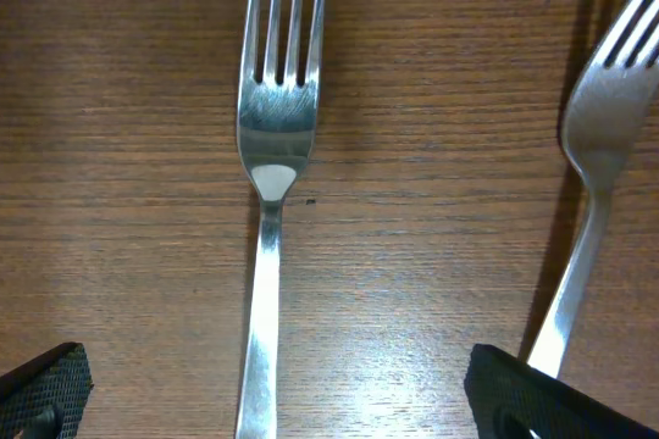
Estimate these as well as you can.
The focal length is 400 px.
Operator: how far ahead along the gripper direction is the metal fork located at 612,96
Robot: About 0.060 metres
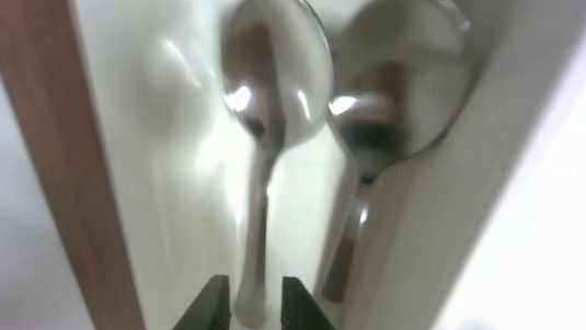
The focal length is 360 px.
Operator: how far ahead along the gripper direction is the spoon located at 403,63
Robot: About 0.043 metres
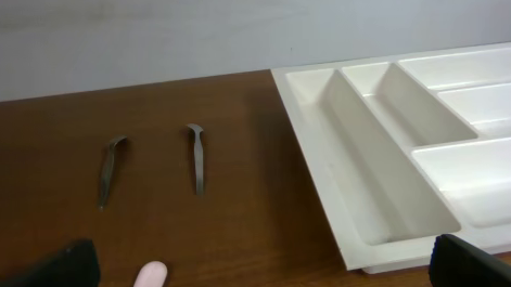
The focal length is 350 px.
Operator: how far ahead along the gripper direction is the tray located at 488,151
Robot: About 0.220 metres
